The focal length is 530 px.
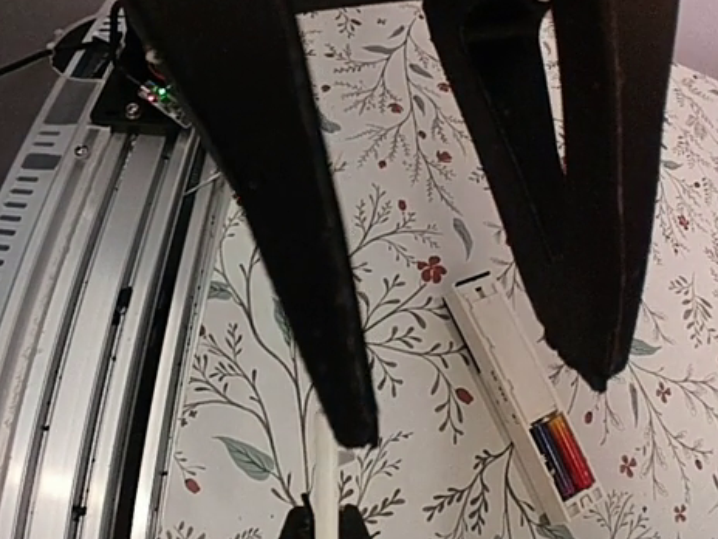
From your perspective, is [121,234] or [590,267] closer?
[590,267]

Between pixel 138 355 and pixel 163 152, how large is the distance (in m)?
0.146

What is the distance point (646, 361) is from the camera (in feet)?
1.064

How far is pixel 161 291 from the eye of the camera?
0.953 feet

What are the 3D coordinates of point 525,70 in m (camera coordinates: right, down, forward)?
(0.030, -0.035, 0.087)

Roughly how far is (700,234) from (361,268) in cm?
31.0

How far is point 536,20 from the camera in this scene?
89 millimetres

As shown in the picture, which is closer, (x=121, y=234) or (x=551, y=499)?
(x=551, y=499)

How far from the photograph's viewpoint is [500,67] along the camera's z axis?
8.6 centimetres

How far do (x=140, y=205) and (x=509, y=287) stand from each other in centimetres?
24.4

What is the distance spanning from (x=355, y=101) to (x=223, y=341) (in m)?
0.216

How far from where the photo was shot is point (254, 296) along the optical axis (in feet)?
0.985

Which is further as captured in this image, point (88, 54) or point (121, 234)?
point (88, 54)

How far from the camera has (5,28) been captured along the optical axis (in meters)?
0.381

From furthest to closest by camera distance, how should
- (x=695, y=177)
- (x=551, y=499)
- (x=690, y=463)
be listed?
(x=695, y=177) > (x=690, y=463) > (x=551, y=499)

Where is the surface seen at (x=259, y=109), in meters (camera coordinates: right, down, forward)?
(-0.009, -0.014, 0.044)

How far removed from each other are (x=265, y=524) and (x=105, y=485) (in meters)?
0.084

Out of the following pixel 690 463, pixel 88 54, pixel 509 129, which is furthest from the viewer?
pixel 88 54

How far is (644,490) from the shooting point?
0.914 feet

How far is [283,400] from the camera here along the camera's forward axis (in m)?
0.273

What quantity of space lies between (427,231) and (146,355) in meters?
0.191

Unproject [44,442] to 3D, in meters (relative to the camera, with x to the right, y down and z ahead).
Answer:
(-0.164, 0.093, 0.234)

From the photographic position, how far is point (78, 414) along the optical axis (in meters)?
0.246
